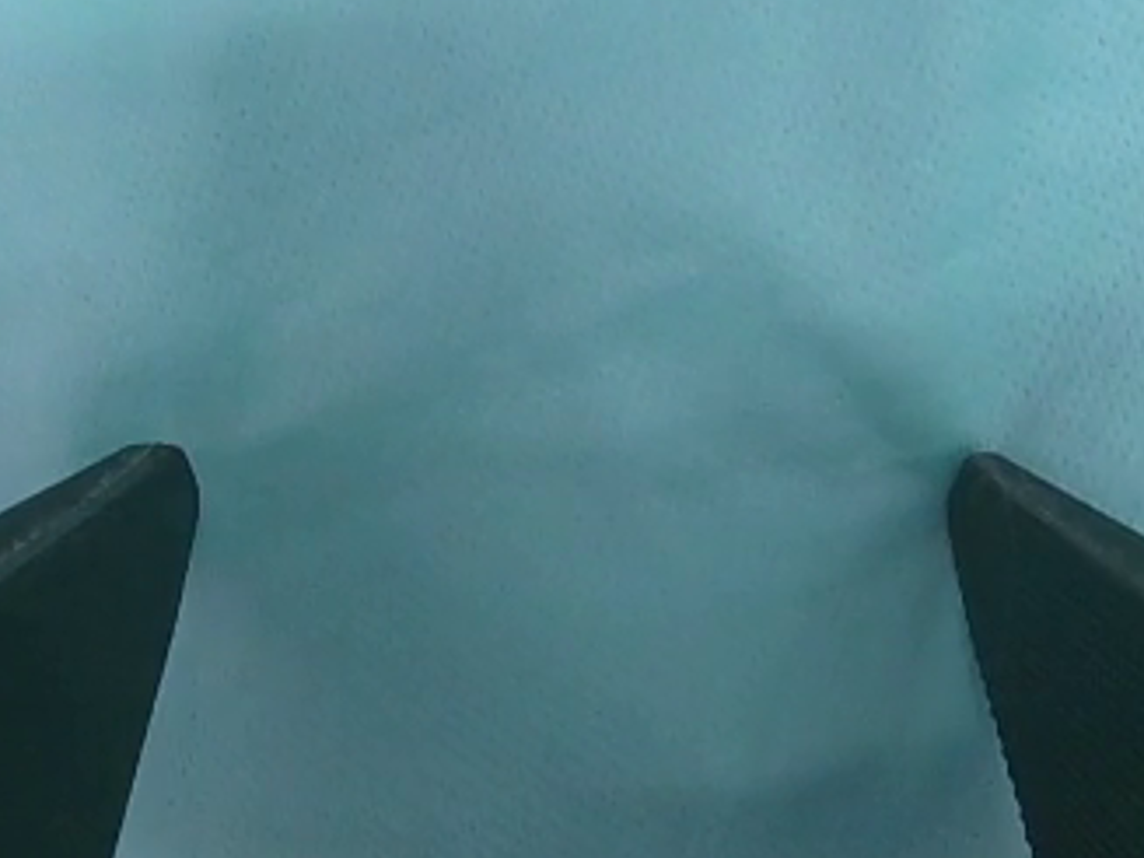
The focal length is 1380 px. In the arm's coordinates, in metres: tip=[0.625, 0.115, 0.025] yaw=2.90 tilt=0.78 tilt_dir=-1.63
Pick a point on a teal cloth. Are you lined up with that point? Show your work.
Teal cloth: pixel (582, 19)
Spot straight below the gripper: (562, 479)
Offset right in the image ≈ 0.001 m
Offset up in the image ≈ 0.049 m
Image right, in the arm's axes = (cos(yaw), sin(yaw)) = (cos(2.90), sin(2.90)) = (-0.971, 0.239)
Image up, in the arm's axes = (-sin(yaw), cos(yaw)) = (-0.239, -0.971)
Move = offset right × image right + offset up × image up = 0.001 × (-0.971, 0.239) + 0.049 × (-0.239, -0.971) = (-0.013, -0.047) m
Goal = tip + move = (0.625, 0.115) + (-0.013, -0.047) = (0.612, 0.068) m
Length of the move = √((-0.013)² + (-0.047)²) = 0.049 m
Lined up (within 0.02 m)? 0.049 ≥ 0.02, so no
